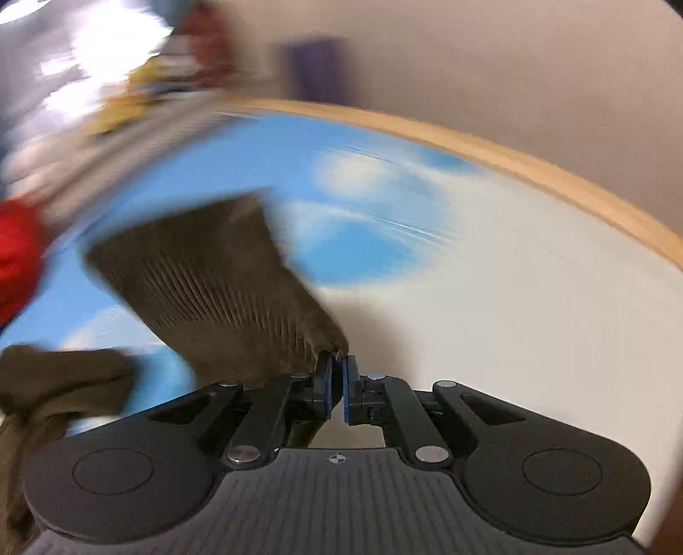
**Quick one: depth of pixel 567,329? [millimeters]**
about 239 mm

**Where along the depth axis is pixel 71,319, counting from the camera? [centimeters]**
about 41.6 cm

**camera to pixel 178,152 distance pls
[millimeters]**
about 834 mm

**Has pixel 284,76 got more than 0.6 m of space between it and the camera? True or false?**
true

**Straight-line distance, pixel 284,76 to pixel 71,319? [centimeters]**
about 118.5 cm

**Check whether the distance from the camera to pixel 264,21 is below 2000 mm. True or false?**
true

